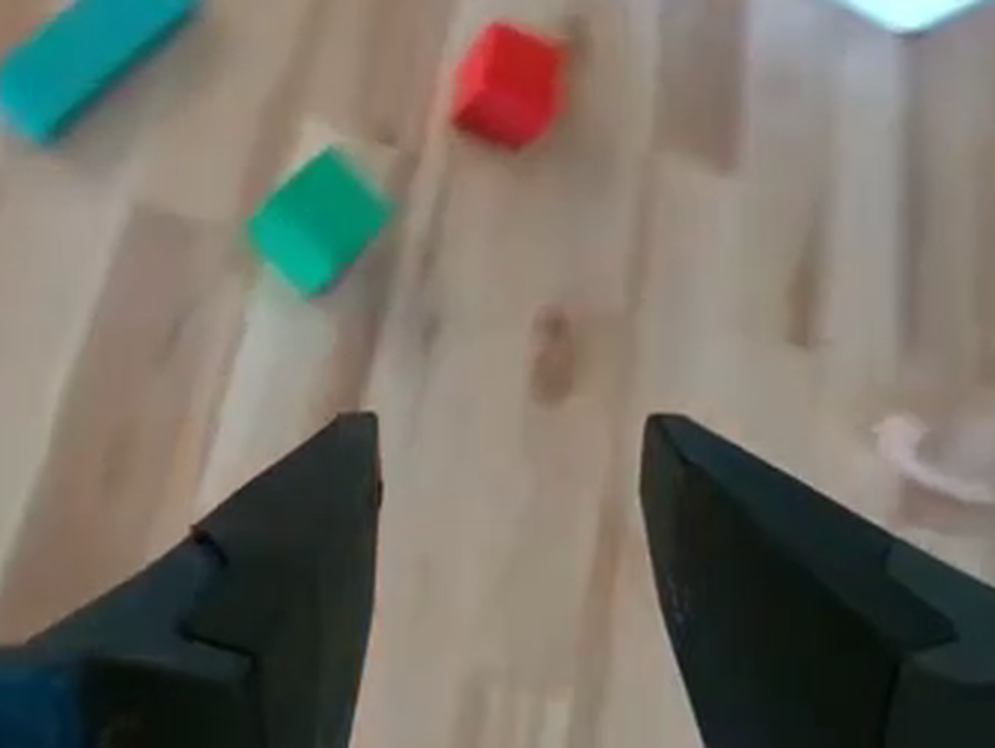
Does dragging the green bar rightward take it away from the middle of the image?
Answer:
no
Would shoving the green cube at [320, 222] rightward bring it closer to the middle of the picture?
Answer:
yes
Sweeping the red cube at [504, 81] farther from the green bar: fingers go on which side of the red cube at [504, 81], left or right, in the camera view?
Answer:
left
If you subtract the horizontal image position of the green cube at [320, 222] from that of the red cube at [504, 81], measured from the left edge, is the result positive?
Answer:
yes
